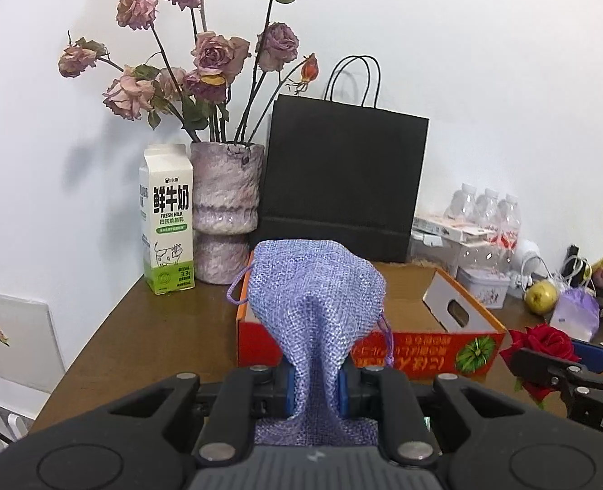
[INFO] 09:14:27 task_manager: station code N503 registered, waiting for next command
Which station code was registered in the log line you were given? Station code N503
Is pixel (401,411) more distant from the camera than 4cm? True or false? True.
I want to know how far the orange cardboard box at (428,358) is from the camera. 35.8cm.
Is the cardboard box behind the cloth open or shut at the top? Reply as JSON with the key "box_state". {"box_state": "open"}
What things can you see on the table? I can see a milk carton, a vase of flowers, a black paper bag, a cardboard box, clear plastic bottles, a red rose and a yellowish round fruit.
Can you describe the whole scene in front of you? I see a brown table against a pale wall, with my dark gripper holding up a bluish-purple woven cloth item in the foreground. Behind it are an open cardboard box, a black paper bag, a carton of fresh milk and a textured vase of dusky pink flowers. On the right there are clear plastic bottles, a red rose and some other small items.
